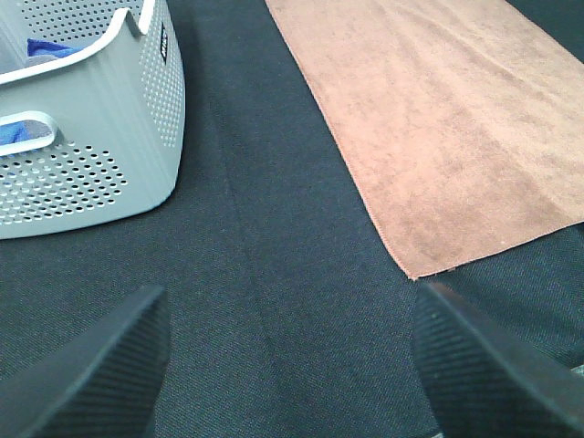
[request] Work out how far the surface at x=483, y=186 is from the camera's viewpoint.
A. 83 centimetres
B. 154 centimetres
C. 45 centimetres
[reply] C
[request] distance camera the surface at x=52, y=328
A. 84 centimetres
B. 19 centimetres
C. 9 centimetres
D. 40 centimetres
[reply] D
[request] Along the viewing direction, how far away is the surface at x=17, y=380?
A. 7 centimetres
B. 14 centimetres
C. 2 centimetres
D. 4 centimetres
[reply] A
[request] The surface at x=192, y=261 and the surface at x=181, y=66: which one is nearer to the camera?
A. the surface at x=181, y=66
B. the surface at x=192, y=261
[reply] B
